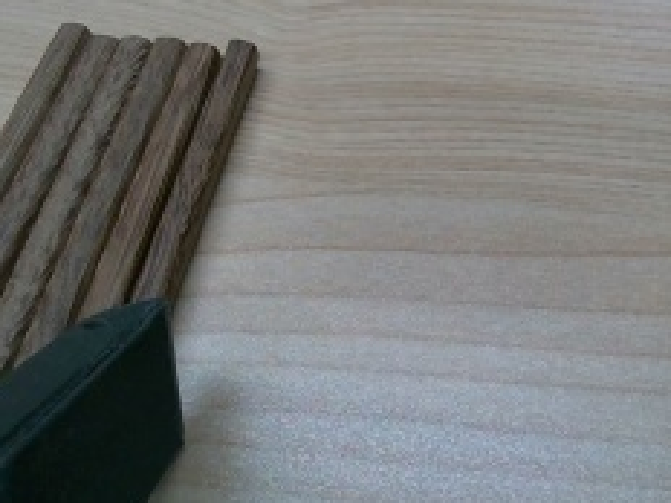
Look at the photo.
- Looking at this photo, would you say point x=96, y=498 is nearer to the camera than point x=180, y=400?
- Yep
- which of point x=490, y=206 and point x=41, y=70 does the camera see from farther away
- Point x=41, y=70 is the more distant one.
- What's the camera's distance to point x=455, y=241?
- 4.4 inches or so.
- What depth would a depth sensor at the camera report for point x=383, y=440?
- The camera is 3.8 inches from point x=383, y=440.
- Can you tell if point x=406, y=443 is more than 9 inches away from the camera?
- Nope
